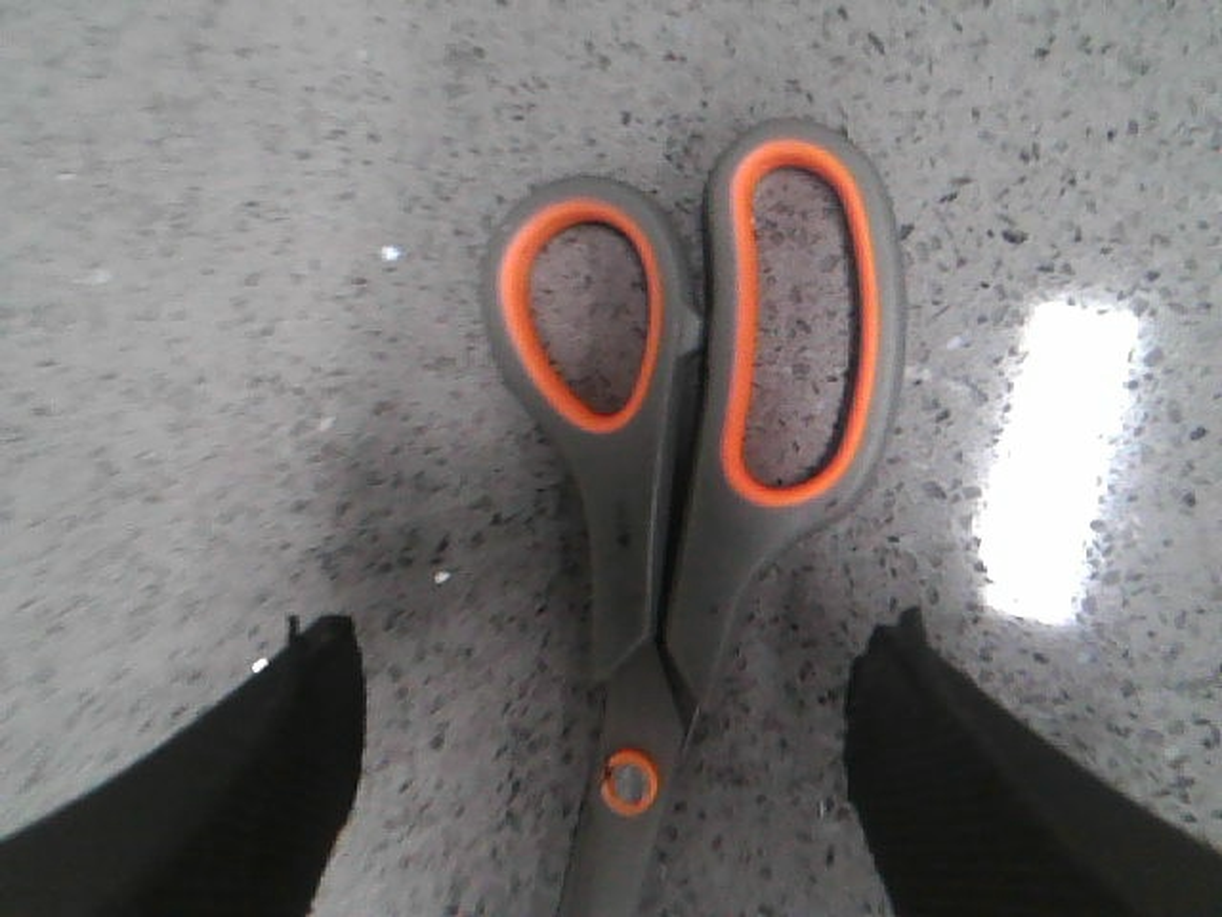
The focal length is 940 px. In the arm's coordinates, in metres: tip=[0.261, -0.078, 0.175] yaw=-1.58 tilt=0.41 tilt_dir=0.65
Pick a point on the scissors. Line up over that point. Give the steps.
Scissors: at (680, 520)
Going straight down, the gripper lands at: (680, 597)
Offset right in the image ≈ -0.001 m
Offset up in the image ≈ 0.013 m
Image right, in the arm's axes = (cos(yaw), sin(yaw)) = (cos(-1.58), sin(-1.58)) = (-0.009, -1.000)
Image up, in the arm's axes = (-sin(yaw), cos(yaw)) = (1.000, -0.009)
Move = offset right × image right + offset up × image up = -0.001 × (-0.009, -1.000) + 0.013 × (1.000, -0.009) = (0.013, 0.001) m
New position = tip + move = (0.261, -0.078) + (0.013, 0.001) = (0.274, -0.077) m
Distance to move = √(0.013² + 0.001²) = 0.013 m
Lined up to begin with (within 0.02 m)? 0.013 < 0.02, so yes
